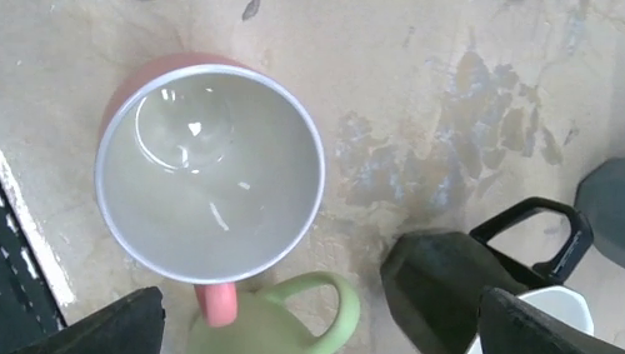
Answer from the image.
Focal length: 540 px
Which of the spot at (11, 4) and the spot at (346, 131) is at the greater distance from the camera?
Answer:
It would be the spot at (346, 131).
Which of the spot at (530, 14) and the spot at (71, 9) is at the greater distance from the camera?
Answer:
It would be the spot at (530, 14).
how far away is the spot at (58, 204) from the camera in this shot
Answer:
Roughly 0.277 metres from the viewpoint.
